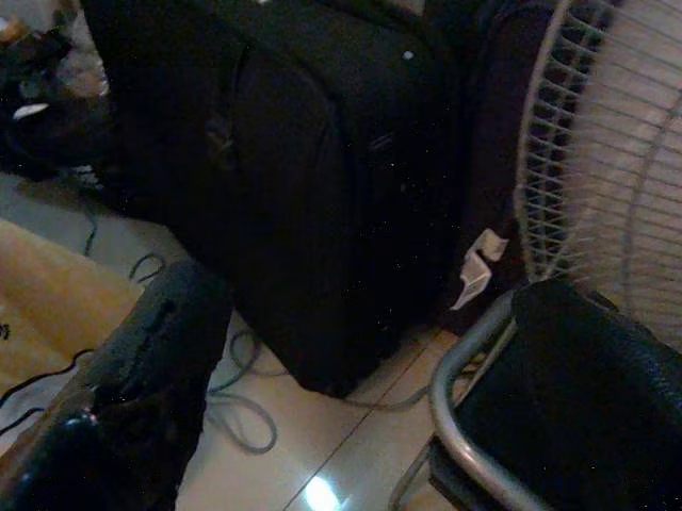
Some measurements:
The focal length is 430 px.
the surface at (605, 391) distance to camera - 7 cm
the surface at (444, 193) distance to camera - 60 cm
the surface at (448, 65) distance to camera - 49 cm
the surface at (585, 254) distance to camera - 27 cm
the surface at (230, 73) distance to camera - 48 cm
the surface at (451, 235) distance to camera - 68 cm
